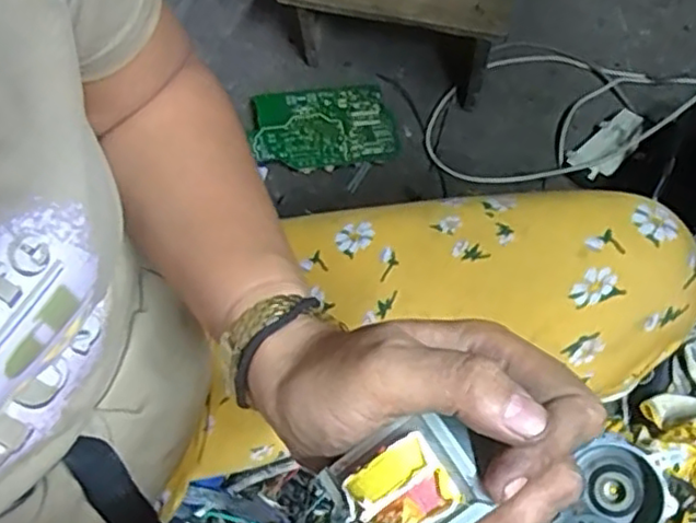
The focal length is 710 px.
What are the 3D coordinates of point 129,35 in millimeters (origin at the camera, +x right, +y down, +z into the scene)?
(-97, -101, 318)

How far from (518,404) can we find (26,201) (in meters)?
0.186

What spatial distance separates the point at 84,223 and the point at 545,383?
182 mm

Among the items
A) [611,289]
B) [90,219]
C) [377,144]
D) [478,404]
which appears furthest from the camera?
[377,144]

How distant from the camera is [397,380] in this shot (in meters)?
0.218

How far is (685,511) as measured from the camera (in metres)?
0.703

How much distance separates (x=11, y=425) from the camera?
319mm

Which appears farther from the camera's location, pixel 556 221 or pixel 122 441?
pixel 556 221

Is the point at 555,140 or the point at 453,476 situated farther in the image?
the point at 555,140

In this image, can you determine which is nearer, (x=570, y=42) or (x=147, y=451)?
(x=147, y=451)

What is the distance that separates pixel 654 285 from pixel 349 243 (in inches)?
7.63

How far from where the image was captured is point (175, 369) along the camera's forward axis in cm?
40.6

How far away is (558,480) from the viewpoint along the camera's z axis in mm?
226

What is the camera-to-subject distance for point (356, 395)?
0.737ft

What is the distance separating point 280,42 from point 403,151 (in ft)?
0.813

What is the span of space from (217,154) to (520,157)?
25.43 inches

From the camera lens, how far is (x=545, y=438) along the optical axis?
8.37 inches

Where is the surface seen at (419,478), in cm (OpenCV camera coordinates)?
(2.2, 6.8, 22.1)

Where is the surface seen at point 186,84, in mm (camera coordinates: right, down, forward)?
(-86, -94, 379)

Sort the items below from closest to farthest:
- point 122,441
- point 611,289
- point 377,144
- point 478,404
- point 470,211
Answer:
point 478,404 → point 122,441 → point 611,289 → point 470,211 → point 377,144

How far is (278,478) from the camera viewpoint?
0.727m

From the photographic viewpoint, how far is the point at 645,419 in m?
0.768
